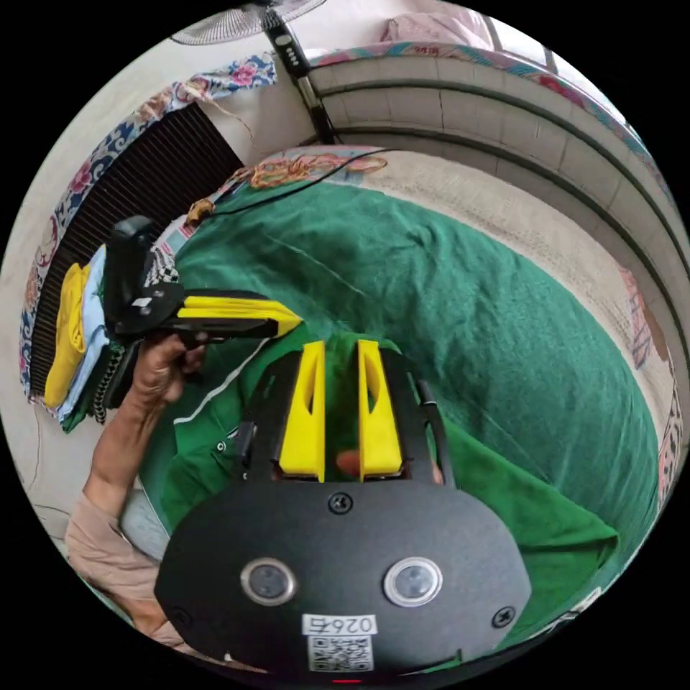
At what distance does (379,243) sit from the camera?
29.5 cm

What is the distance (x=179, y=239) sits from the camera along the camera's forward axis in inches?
22.72

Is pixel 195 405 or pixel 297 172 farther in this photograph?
pixel 297 172

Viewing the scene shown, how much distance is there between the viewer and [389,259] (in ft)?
0.93

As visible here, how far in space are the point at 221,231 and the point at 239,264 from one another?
21.8cm

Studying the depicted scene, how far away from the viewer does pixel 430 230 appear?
0.897 ft

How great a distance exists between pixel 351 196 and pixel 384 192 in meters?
0.07

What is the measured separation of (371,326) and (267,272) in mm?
249

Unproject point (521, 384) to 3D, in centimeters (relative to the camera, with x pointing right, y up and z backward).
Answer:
(21.1, -4.3, -19.1)

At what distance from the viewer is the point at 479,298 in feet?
0.75

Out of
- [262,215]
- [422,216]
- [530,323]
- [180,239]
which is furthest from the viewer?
[180,239]

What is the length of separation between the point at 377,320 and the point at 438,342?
88 mm

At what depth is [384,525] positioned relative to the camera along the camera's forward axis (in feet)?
0.13

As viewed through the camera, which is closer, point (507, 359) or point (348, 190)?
point (507, 359)

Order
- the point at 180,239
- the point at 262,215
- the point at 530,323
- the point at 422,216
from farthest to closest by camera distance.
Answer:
1. the point at 180,239
2. the point at 262,215
3. the point at 422,216
4. the point at 530,323

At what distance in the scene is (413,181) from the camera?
35.2 centimetres

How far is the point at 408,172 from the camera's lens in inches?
14.49

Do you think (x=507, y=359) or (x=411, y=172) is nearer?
(x=507, y=359)

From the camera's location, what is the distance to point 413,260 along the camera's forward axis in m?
0.27

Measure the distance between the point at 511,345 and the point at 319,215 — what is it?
1.313 ft

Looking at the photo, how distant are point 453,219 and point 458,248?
7.5 cm

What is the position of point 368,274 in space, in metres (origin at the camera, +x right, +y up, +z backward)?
(0.030, 0.112, -0.290)

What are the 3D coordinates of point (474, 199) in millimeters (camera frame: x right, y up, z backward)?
(263, 311, -302)
